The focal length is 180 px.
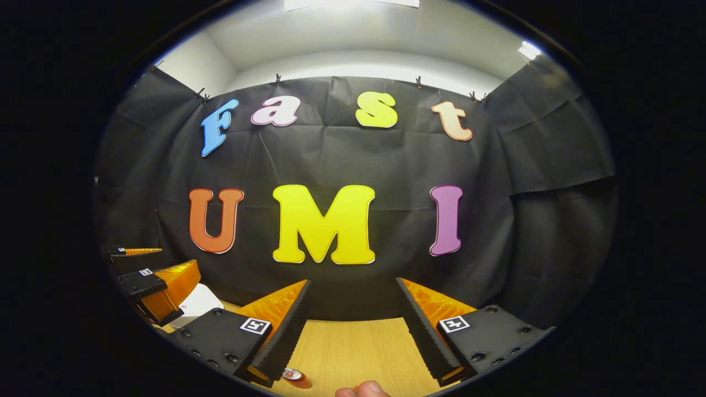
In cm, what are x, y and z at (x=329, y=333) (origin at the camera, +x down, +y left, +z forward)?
(56.9, 9.4, 49.9)

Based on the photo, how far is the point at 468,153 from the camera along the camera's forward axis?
27.83 inches

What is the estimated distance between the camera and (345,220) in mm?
577

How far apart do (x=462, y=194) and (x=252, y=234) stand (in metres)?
0.84

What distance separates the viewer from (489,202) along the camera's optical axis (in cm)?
64.9

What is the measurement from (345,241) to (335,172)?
277 millimetres

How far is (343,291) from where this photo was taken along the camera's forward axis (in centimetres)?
55.5

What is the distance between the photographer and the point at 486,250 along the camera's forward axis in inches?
23.94

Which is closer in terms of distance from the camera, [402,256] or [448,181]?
[402,256]

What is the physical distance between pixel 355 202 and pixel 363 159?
192 millimetres

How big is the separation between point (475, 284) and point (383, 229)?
0.56m

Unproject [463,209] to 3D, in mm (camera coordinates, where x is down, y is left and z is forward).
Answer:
(25, -451, 630)

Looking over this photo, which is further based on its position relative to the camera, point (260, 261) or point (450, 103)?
point (450, 103)

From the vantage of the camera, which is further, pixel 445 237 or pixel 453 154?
pixel 453 154

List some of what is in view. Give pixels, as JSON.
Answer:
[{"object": "pop can", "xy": [293, 376]}, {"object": "white bin", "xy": [198, 303]}]

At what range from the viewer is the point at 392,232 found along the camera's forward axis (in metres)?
0.58

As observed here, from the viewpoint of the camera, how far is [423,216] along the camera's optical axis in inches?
23.58

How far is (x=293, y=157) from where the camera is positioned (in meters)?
0.62
